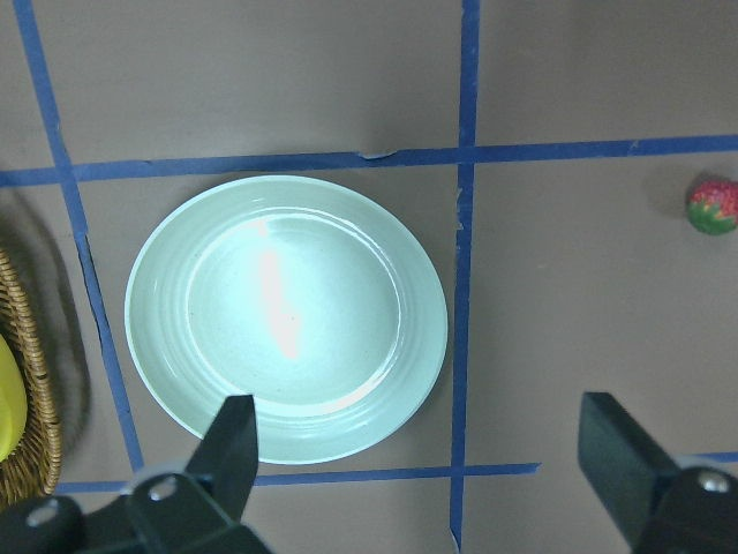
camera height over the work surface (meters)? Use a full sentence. The camera is 0.321 m above the work surface.
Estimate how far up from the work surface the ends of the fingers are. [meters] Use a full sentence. The fingertips are 0.188 m off the work surface.
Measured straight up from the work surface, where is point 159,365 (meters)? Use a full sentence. Measured up from the work surface, point 159,365 is at 0.018 m.
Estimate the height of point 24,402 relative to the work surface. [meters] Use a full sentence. Relative to the work surface, the height of point 24,402 is 0.026 m.
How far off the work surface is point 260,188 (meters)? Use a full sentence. Measured up from the work surface, point 260,188 is at 0.018 m.
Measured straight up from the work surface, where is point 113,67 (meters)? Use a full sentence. Measured up from the work surface, point 113,67 is at 0.000 m.
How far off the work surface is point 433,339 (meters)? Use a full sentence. Relative to the work surface, the height of point 433,339 is 0.019 m.
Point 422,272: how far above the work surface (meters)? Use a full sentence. Point 422,272 is 0.018 m above the work surface.
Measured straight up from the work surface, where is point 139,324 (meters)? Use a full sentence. Point 139,324 is 0.020 m above the work surface.
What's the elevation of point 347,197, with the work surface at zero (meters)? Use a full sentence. Measured up from the work surface, point 347,197 is at 0.020 m.
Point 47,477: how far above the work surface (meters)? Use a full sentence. Point 47,477 is 0.036 m above the work surface.
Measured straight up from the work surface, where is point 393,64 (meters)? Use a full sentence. Measured up from the work surface, point 393,64 is at 0.000 m.
